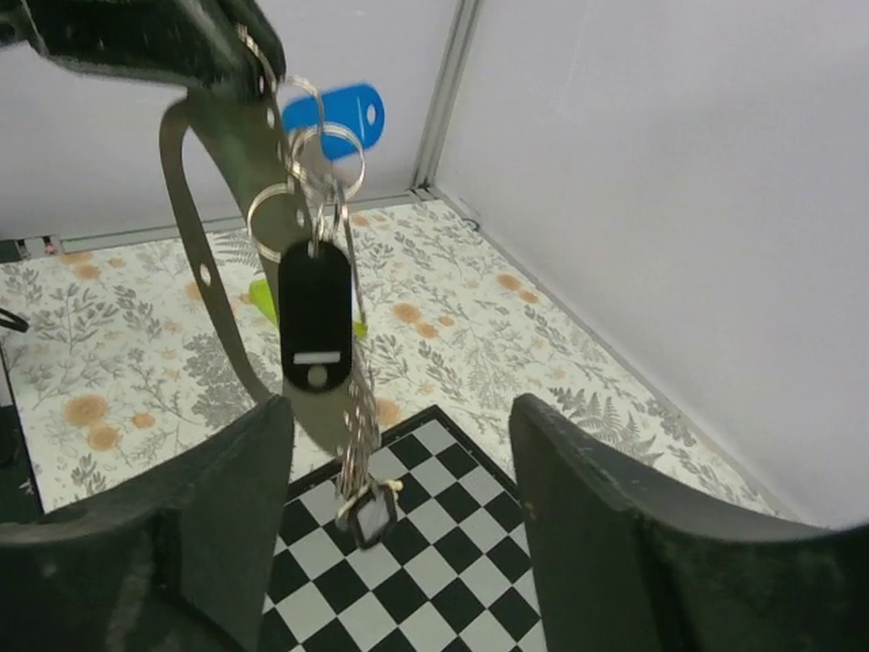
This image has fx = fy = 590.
**Camera distance of the blue clip at [352, 102]?**
about 19 cm

